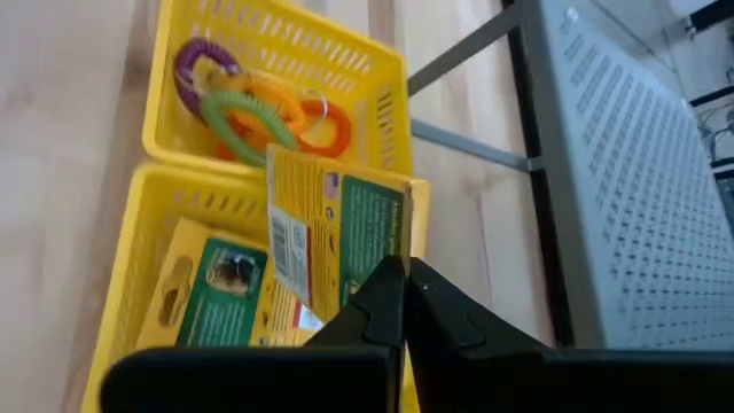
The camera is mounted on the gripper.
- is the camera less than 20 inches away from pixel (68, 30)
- yes
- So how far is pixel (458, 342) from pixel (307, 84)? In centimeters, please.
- 25.0 centimeters
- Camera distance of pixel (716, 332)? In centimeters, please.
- 21.8 centimeters
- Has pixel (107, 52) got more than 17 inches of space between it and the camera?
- no
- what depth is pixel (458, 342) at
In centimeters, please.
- 6.0 centimeters
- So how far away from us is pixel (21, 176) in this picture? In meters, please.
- 0.176 meters
